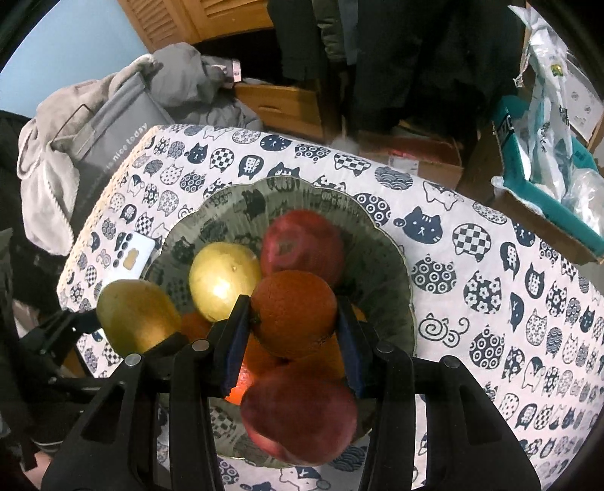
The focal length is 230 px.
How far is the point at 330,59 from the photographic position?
0.347 m

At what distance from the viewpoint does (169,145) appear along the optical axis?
0.332m

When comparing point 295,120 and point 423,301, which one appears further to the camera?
point 295,120

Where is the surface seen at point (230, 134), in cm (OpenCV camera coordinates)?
(-8.7, -15.5, 29.4)

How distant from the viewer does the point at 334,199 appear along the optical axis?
212mm

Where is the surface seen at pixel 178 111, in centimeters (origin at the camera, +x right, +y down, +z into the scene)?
(-34.1, -39.9, 55.9)

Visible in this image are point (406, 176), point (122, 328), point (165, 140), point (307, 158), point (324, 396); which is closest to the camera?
point (324, 396)

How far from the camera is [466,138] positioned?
424 mm

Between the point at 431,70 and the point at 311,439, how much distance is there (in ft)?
1.778

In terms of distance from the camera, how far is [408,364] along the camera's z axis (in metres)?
0.063

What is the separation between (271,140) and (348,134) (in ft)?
1.798

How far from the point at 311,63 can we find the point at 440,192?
1.229 ft

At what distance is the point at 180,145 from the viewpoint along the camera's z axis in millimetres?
323

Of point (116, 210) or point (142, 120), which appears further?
point (142, 120)

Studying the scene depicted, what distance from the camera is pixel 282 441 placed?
0.086 metres

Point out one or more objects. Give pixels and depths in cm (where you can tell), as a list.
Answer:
- light blue wall (68, 49)
- duller red apple (298, 415): 9.1 cm
- dark orange (295, 313): 9.9 cm

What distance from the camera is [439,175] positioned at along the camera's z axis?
46.6 centimetres

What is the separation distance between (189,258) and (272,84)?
0.656m
